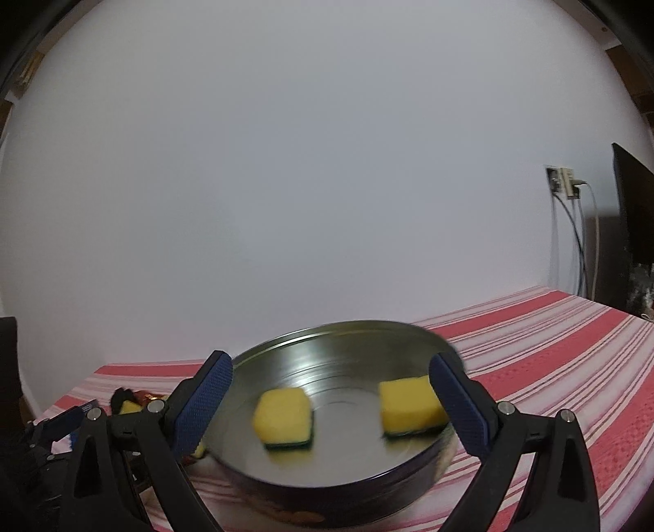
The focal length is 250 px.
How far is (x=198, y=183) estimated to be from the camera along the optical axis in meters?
0.409

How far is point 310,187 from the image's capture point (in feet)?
1.405

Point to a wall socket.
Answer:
(563,183)

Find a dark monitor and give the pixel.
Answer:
(634, 205)

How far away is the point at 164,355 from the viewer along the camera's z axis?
47.3 cm

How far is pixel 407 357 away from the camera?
0.291 meters

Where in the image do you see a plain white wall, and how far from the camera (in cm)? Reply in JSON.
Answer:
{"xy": [327, 184], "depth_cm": 42.9}

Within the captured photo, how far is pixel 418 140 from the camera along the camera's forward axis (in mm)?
420

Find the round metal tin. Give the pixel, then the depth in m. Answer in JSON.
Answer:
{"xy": [368, 332], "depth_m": 0.320}

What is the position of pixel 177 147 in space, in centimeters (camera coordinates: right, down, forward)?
(-30.8, -26.6, 38.6)

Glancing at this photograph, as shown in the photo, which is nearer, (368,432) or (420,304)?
(368,432)

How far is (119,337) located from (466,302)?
0.840 meters

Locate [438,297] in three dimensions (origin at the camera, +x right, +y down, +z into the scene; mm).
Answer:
(224, 37, 490)

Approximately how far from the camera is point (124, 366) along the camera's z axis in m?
0.441

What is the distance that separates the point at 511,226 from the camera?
0.471 m

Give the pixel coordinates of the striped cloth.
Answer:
(572,348)

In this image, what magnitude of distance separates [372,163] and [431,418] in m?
0.414

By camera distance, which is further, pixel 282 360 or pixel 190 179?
pixel 190 179

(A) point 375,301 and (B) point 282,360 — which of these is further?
(A) point 375,301

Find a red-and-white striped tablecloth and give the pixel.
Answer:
(552, 348)

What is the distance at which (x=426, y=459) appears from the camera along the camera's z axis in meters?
0.132

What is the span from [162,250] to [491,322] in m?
0.660

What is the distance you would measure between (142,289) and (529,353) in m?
0.725
